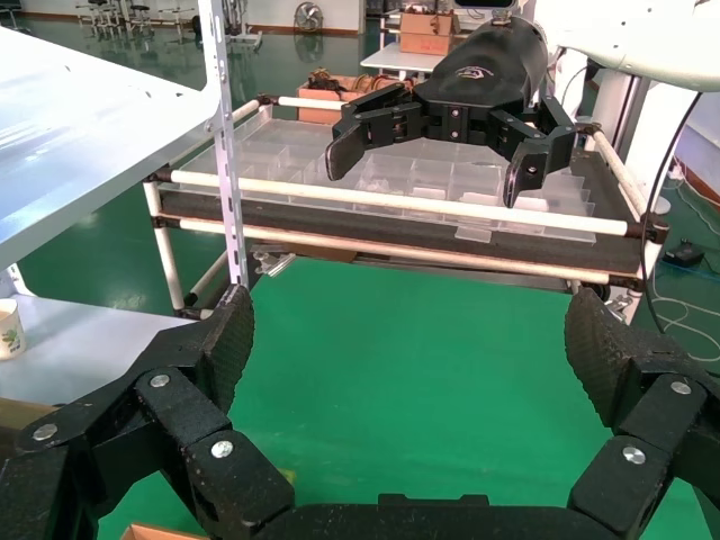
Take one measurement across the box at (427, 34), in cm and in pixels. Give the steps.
Physical size ~ 37.3 cm
Edge pixels: (401, 34), (455, 34)
Size in the image = 455 - 401 = 54 px
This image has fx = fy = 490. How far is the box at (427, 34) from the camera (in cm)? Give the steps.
Depth = focal length * physical size / size in the image = 490 * 37.3 / 54 = 338.5 cm
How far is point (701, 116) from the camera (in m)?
3.12
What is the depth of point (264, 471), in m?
0.08
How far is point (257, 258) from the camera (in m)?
0.99
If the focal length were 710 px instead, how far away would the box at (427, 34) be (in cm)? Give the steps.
Depth = focal length * physical size / size in the image = 710 * 37.3 / 54 = 490.4 cm
